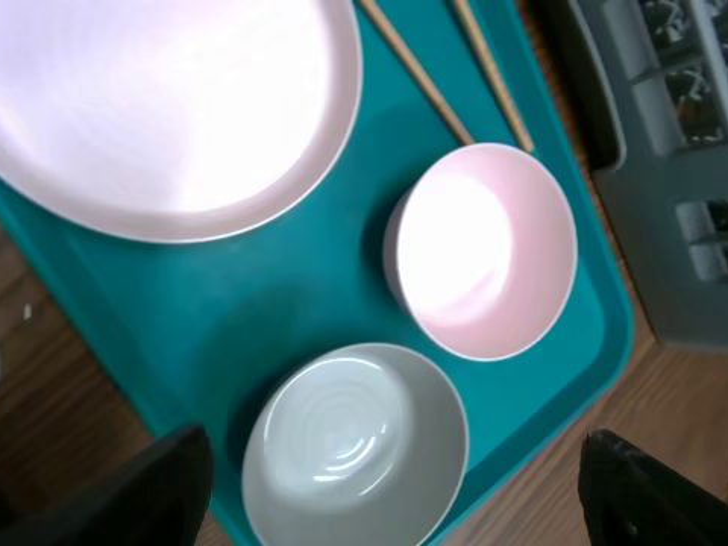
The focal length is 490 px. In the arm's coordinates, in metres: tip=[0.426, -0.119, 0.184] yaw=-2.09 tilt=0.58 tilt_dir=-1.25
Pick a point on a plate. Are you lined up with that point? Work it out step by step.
Plate: at (140, 106)
Where the gripper would land: (256, 323)
Offset right in the image ≈ -0.056 m
Offset up in the image ≈ 0.108 m
Image right, in the arm's axes = (cos(yaw), sin(yaw)) = (cos(-2.09), sin(-2.09)) = (-0.496, -0.868)
Image up, in the arm's axes = (-sin(yaw), cos(yaw)) = (0.868, -0.496)
Move = offset right × image right + offset up × image up = -0.056 × (-0.496, -0.868) + 0.108 × (0.868, -0.496) = (0.122, -0.005) m
New position = tip + move = (0.426, -0.119) + (0.122, -0.005) = (0.548, -0.124) m
Length of the move = √(0.122² + (-0.005)²) = 0.122 m
Lined up (within 0.02 m)? 0.122 ≥ 0.02, so no
